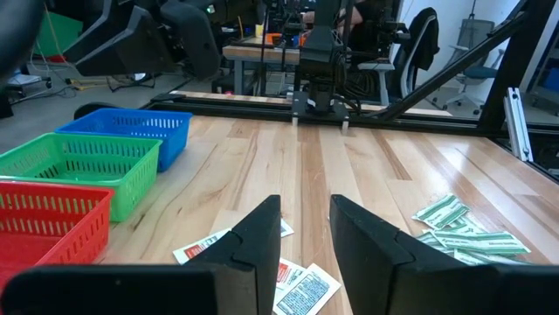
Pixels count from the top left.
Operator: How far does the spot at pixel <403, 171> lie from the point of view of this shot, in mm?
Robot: 442 millimeters.
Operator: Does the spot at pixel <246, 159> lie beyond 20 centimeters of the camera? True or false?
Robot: True.
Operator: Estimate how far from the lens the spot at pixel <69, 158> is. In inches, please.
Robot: 14.8 inches.
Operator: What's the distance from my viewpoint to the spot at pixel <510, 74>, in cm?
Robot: 53.1 centimeters.
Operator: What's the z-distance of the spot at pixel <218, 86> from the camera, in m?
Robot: 2.443 meters.
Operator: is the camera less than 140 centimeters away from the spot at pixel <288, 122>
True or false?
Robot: True.
